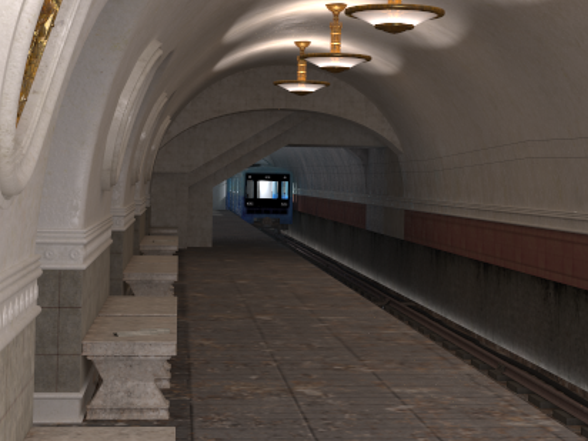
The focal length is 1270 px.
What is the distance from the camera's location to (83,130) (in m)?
8.13

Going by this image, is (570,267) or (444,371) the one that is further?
(570,267)

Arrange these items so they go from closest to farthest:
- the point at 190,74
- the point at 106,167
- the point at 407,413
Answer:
1. the point at 407,413
2. the point at 106,167
3. the point at 190,74

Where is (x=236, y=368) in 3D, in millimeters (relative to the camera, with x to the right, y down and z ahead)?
(-476, 1220, 10631)

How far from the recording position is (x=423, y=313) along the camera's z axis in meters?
24.9

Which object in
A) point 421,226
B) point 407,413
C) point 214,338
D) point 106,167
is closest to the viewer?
point 407,413

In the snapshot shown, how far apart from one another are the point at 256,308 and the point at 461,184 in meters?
7.72

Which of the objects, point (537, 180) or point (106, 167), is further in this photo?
point (537, 180)

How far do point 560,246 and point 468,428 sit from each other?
8.76 m

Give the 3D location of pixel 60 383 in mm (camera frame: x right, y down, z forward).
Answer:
(-1488, 1031, 8225)

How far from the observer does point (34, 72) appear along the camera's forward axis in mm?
4258

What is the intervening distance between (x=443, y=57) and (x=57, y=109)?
13810mm

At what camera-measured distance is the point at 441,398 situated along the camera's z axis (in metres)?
9.32

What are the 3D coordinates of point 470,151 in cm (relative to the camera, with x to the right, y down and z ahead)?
(294, -115, 2106)

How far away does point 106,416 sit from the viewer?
8.35 m

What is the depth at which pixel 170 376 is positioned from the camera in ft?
33.3

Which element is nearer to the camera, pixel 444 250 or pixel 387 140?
pixel 444 250

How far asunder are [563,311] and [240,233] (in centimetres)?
2078

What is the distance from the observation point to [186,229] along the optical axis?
1118 inches

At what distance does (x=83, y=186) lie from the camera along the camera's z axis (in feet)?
26.9

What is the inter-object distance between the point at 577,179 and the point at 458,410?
7469mm

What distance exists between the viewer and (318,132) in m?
29.4

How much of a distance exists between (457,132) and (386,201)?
9.13 m
